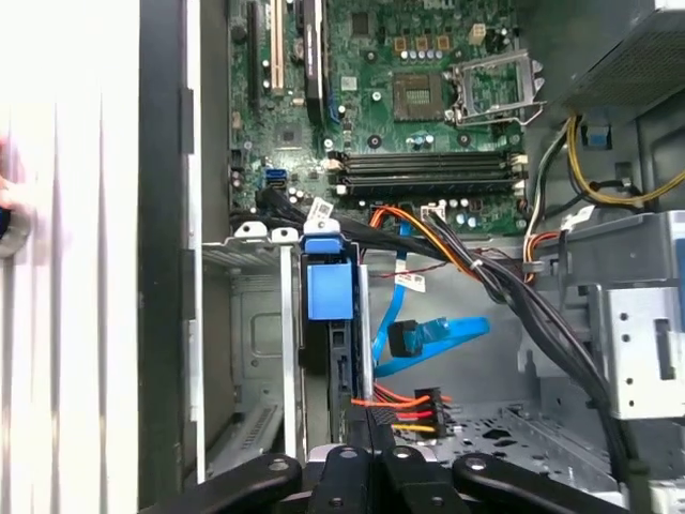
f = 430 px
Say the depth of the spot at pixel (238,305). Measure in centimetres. 35.4 centimetres
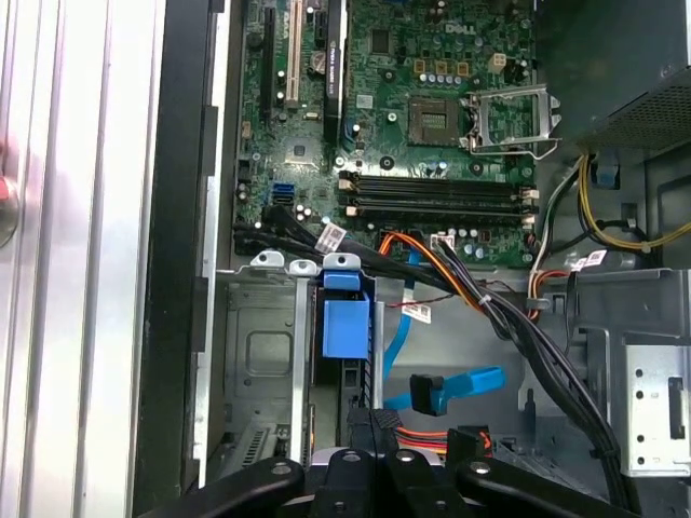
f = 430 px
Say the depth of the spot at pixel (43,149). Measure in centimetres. 35.0 centimetres
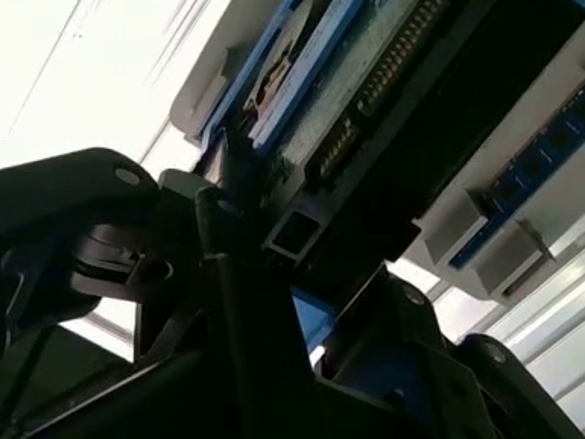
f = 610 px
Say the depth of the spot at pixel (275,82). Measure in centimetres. 16.6 centimetres
